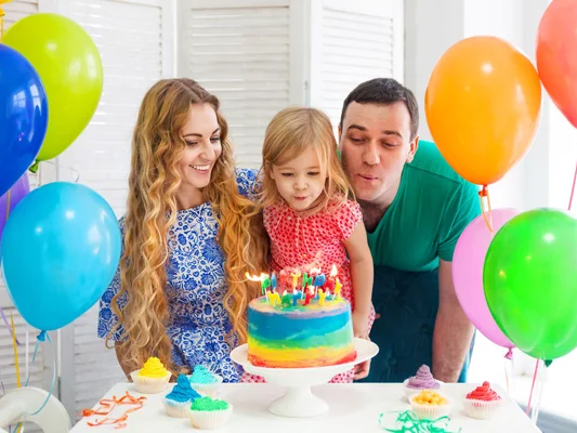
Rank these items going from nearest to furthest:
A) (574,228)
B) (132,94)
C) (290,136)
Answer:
1. (574,228)
2. (290,136)
3. (132,94)

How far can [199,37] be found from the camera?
353cm

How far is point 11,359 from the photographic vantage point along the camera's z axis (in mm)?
3152

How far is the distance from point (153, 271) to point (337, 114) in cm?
158

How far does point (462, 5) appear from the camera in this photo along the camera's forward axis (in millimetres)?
3681

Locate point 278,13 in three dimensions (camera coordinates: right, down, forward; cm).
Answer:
(-4, -91, 349)

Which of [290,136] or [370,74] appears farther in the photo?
[370,74]

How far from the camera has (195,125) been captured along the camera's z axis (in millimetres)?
2319

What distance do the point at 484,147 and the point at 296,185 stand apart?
65 cm

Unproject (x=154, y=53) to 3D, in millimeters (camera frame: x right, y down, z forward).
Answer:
(-597, -724, 3455)

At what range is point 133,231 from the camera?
7.74 ft

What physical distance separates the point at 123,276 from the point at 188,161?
400 millimetres

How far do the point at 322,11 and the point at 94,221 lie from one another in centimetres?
210

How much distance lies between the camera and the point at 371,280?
239 cm

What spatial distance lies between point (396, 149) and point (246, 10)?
4.86ft

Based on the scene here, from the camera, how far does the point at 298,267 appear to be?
2.34 meters

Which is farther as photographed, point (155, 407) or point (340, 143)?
point (340, 143)

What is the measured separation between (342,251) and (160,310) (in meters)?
0.58

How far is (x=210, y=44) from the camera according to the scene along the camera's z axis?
11.6 feet

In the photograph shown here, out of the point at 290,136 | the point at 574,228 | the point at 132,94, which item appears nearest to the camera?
the point at 574,228

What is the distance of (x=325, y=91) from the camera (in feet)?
11.7

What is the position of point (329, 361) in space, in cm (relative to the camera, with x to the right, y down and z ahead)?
(9, 31, 168)

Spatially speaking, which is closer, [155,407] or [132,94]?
[155,407]
